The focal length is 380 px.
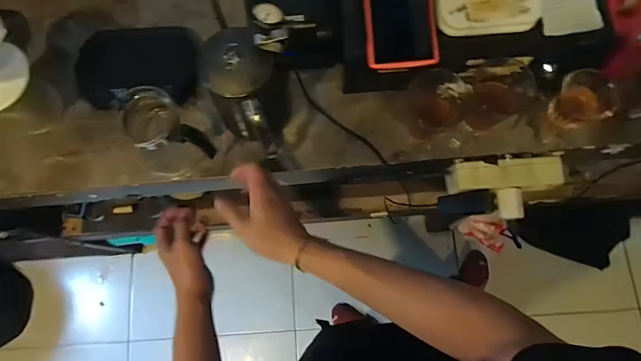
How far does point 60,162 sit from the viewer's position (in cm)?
56.2

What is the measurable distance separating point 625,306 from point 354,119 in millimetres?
1305

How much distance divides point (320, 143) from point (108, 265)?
1.225m

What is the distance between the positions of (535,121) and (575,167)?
53.4 centimetres

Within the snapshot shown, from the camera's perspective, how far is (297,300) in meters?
1.331

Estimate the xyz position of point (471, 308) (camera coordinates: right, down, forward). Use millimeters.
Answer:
(139, 118, 349)

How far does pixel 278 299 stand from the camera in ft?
4.359

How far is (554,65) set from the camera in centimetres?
51.5

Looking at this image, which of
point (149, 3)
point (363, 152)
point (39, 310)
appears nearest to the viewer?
point (363, 152)

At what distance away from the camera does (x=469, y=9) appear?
0.469m

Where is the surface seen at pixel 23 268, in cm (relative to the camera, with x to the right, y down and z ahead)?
(-105.1, 31.3, 134.6)

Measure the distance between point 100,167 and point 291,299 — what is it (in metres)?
0.913

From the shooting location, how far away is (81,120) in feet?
1.857

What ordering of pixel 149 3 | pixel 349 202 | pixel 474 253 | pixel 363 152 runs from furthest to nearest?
pixel 474 253, pixel 349 202, pixel 149 3, pixel 363 152

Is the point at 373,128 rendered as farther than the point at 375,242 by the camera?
No

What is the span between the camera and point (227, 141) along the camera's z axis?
56.6 centimetres

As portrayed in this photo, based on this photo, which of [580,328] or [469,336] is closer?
[469,336]

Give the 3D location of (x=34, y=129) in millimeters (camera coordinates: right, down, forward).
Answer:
(-411, -72, 556)

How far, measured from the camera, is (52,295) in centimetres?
137.5

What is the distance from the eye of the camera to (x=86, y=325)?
1377 mm

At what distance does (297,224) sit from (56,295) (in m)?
1.361

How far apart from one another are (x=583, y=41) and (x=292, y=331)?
1130 millimetres

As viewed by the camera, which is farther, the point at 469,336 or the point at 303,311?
the point at 303,311
